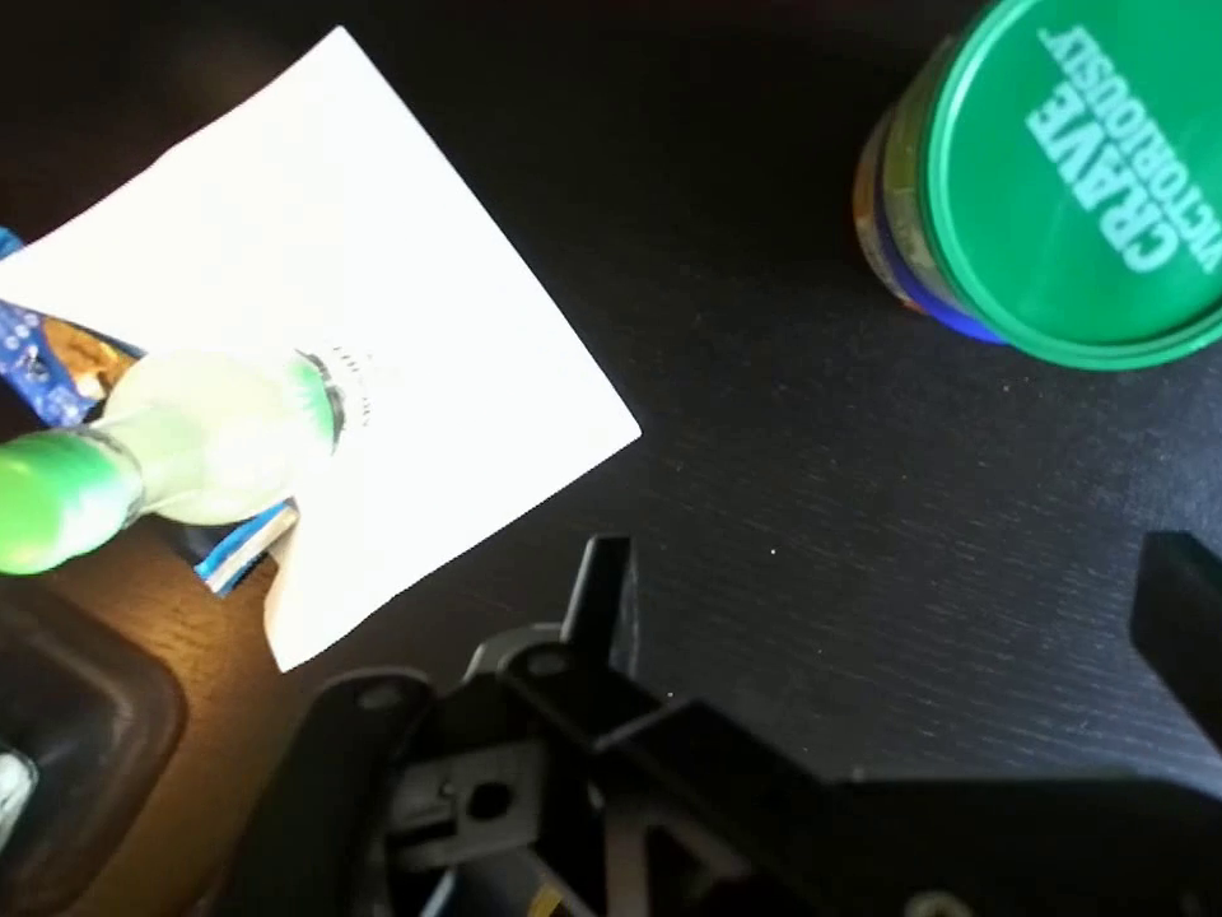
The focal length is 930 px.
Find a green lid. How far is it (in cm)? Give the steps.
Position in the image: (40, 494)
Opposite edges: (20, 438), (61, 561)
Span in pixels = √((61 − 20)² + (561 − 438)²) = 130 px
Real span ≈ 2.5 cm
Depth = focal length × real span ÷ span in pixels = 930 × 2.5 ÷ 130 = 17.9 cm
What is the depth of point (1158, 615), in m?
0.153
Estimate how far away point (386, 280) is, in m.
0.322
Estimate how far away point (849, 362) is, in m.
0.333
